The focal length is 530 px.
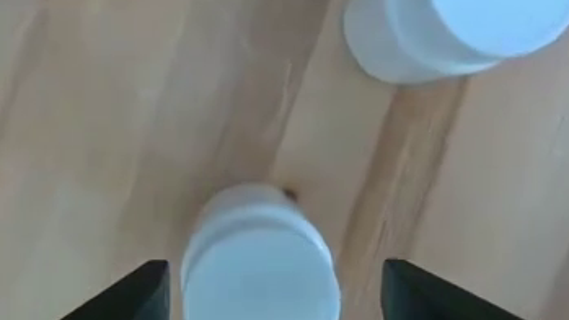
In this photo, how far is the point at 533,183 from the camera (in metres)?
0.194

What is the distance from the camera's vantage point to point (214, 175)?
0.182 metres

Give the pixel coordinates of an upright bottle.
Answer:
[258,296]

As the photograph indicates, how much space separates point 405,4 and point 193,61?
0.077m

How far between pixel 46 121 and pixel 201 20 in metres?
0.062

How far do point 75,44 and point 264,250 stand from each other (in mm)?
105

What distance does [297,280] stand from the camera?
11.6 cm

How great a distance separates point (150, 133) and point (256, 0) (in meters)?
0.056

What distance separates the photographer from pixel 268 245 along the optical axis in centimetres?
11.6

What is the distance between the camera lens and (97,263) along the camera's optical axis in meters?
0.179

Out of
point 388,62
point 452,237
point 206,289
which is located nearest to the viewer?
point 206,289

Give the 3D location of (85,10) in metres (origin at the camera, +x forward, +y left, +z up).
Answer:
(0.174, 0.066, 0.049)

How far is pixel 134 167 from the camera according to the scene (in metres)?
0.179

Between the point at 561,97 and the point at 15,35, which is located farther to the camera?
the point at 561,97

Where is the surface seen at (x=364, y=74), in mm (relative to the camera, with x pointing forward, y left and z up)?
(185, -26, 29)

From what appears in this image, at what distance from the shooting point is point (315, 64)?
183 mm

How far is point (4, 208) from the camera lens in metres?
0.174

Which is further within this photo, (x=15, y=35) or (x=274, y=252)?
(x=15, y=35)
